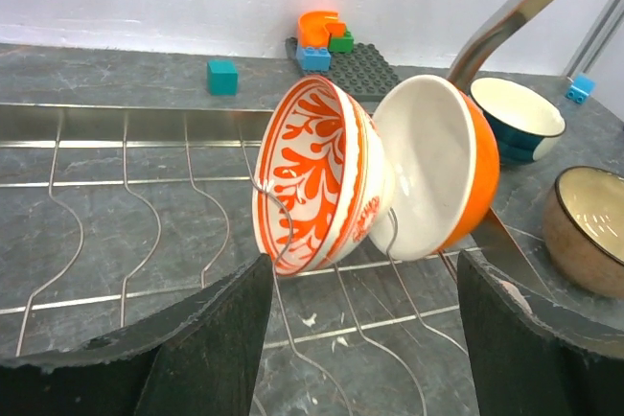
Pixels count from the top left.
Q1. I need to know whether the blue bowl near (522,116) is less than 30 cm from the hand's fingertips. (Y/N)
A1. N

Q2. which way to nudge the arm for the orange-patterned bowl near (322,166), left or right
A2. Left

Q3. What forward distance along the gripper's pointing direction separates the fingertips from the orange-patterned bowl near (322,166) in cm?
A3. 12.5 cm

